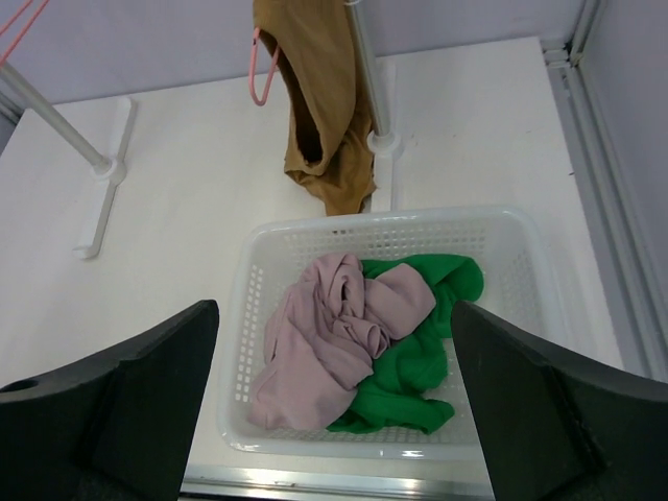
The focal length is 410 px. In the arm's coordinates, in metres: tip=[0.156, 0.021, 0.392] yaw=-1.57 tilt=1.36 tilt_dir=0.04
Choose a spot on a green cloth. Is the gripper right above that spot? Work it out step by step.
Green cloth: at (411, 367)
Spot straight below the gripper: (397, 409)
Gap right in the image ≈ 0.017 m
Gap up in the image ≈ 0.040 m
Image right, in the arm's axes = (cos(yaw), sin(yaw)) = (cos(-1.57), sin(-1.57)) = (0.001, -1.000)
Image up, in the arm's axes = (-sin(yaw), cos(yaw)) = (1.000, 0.001)
Move = gap right * image right + gap up * image up = 0.017 * (0.001, -1.000) + 0.040 * (1.000, 0.001) = (0.040, -0.017) m
Goal = tip + move = (0.156, 0.021) + (0.040, -0.017) = (0.196, 0.004) m
Distance to move = sqrt(0.040^2 + (-0.017)^2) = 0.043 m
Lined up (within 0.02 m)? 0.043 >= 0.02, so no
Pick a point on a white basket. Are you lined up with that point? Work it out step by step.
White basket: at (499, 237)
Spot straight below the gripper: (397, 409)
Gap right in the image ≈ 0.132 m
Gap up in the image ≈ 0.189 m
Image right, in the arm's axes = (cos(yaw), sin(yaw)) = (cos(-1.57), sin(-1.57)) = (0.001, -1.000)
Image up, in the arm's axes = (-sin(yaw), cos(yaw)) = (1.000, 0.001)
Move = gap right * image right + gap up * image up = 0.132 * (0.001, -1.000) + 0.189 * (1.000, 0.001) = (0.189, -0.132) m
Goal = tip + move = (0.156, 0.021) + (0.189, -0.132) = (0.345, -0.111) m
Distance to move = sqrt(0.189^2 + (-0.132)^2) = 0.231 m
Lined up (within 0.02 m)? 0.231 >= 0.02, so no
